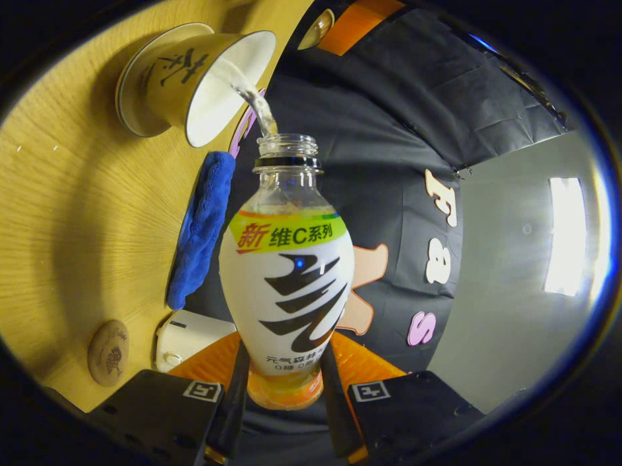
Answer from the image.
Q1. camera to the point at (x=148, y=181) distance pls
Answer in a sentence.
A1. Measured from the camera, the point at (x=148, y=181) is 15.5 cm away.

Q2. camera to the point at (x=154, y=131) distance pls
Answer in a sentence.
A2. Measured from the camera, the point at (x=154, y=131) is 9.6 cm away.

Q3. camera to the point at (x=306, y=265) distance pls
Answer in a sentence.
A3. Measured from the camera, the point at (x=306, y=265) is 7.2 cm away.

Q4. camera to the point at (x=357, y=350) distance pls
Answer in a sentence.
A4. Measured from the camera, the point at (x=357, y=350) is 10.3 cm away.

